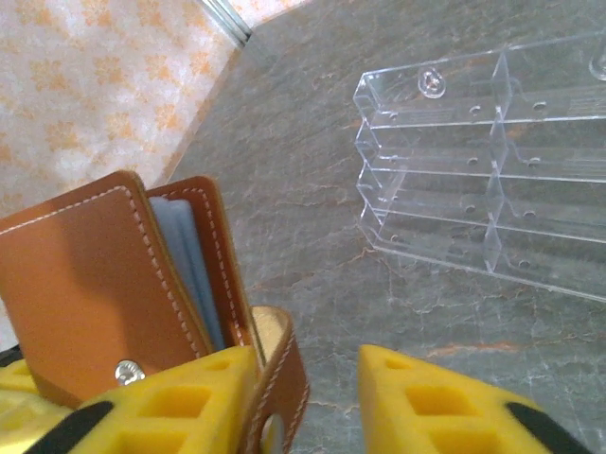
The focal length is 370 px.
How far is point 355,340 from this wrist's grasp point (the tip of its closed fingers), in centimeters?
20.4

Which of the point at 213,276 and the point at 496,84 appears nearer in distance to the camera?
the point at 213,276

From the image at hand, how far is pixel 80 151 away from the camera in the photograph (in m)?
0.630

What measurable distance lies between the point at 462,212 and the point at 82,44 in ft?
2.188

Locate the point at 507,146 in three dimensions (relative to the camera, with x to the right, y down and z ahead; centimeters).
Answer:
(12.4, -4.8, 22.8)

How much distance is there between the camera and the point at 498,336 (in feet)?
0.754

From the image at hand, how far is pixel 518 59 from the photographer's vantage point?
0.665 feet

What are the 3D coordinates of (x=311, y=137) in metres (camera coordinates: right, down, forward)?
(0.006, -0.106, 0.453)

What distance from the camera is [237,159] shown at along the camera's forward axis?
1.769 feet

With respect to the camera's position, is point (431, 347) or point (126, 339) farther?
point (431, 347)

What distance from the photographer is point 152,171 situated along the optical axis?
72.4cm

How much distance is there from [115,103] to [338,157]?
0.481 meters

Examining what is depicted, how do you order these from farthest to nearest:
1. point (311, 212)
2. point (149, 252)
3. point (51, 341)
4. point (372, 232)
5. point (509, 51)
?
point (311, 212)
point (372, 232)
point (509, 51)
point (51, 341)
point (149, 252)

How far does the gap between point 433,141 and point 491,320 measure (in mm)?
126

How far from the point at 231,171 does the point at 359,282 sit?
296mm

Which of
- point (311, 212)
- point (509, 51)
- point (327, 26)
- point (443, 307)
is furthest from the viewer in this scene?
point (327, 26)

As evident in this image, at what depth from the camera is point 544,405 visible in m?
0.200

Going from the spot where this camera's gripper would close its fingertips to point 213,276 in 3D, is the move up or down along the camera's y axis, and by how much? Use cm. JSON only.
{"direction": "up", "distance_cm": 2.1}

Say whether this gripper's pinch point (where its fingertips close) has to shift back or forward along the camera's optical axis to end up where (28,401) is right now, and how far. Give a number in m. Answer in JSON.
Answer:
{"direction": "forward", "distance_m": 0.026}

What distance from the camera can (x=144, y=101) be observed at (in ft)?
2.295

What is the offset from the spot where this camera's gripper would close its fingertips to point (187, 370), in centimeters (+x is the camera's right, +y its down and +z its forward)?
(-2.5, -0.5, -1.8)

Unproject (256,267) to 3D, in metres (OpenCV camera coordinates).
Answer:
(-0.054, 0.046, 0.398)

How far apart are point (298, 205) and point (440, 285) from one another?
0.185m

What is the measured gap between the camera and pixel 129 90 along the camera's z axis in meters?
0.678

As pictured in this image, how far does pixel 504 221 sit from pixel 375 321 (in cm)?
11.7

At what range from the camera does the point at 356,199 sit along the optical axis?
35.9cm

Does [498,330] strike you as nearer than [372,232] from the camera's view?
Yes
